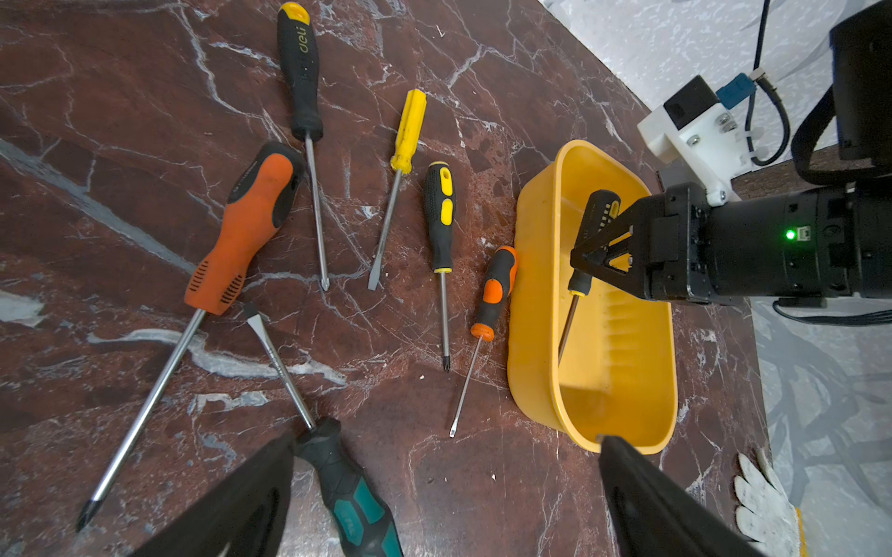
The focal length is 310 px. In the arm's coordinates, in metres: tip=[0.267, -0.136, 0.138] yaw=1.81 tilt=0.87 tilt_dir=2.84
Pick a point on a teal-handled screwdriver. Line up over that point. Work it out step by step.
Teal-handled screwdriver: pixel (353, 497)
Spot straight below the gripper: (340, 405)
Error right in the picture ≈ 0.004 m
Error up in the picture ≈ -0.042 m
Picture right, in the arm's axes = (cos(yaw), sin(yaw)) = (cos(1.81), sin(1.81)) = (-0.237, 0.972)
Picture up, in the arm's axes = (-sin(yaw), cos(yaw)) = (-0.972, -0.237)
Move = error right × picture right + error up × picture up = 0.004 × (-0.237, 0.972) + (-0.042) × (-0.972, -0.237) = (0.040, 0.014) m
New position = tip + move = (0.267, -0.136) + (0.040, 0.014) = (0.307, -0.122) m
Distance to move = √(0.040² + 0.014²) = 0.042 m
Lined up already (within 0.02 m)? 0.042 ≥ 0.02, so no
